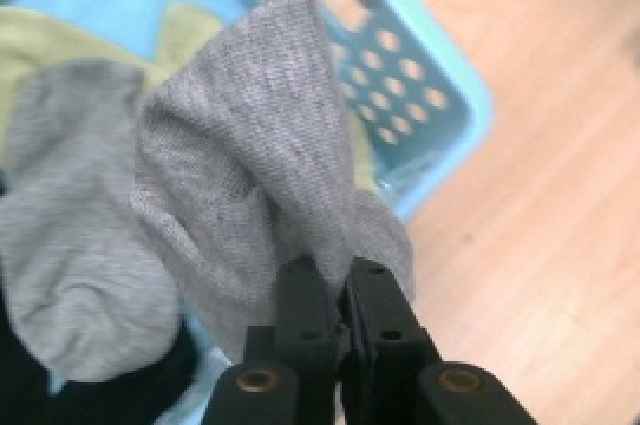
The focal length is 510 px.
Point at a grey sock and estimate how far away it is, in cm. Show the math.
Position in the image: (88, 284)
Opposite edges: (51, 66), (102, 378)
Size in pixels = √((102 - 51)² + (378 - 66)²) = 316 px
True size ≈ 14.1 cm
Distance = focal length · true size / size in pixels = 510 · 14.1 / 316 = 22.8 cm
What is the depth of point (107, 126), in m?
0.231
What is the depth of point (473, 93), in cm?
19.7
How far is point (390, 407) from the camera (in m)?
0.081
